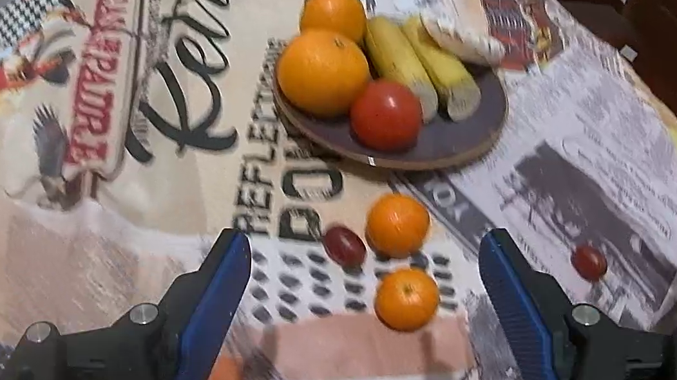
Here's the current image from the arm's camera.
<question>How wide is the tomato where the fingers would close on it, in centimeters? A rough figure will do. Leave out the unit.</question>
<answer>5</answer>
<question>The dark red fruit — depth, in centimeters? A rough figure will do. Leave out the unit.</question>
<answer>22</answer>
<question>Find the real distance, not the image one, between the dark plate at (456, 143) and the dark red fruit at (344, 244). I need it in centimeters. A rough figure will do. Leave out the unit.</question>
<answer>12</answer>
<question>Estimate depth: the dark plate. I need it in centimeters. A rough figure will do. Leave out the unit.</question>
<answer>29</answer>
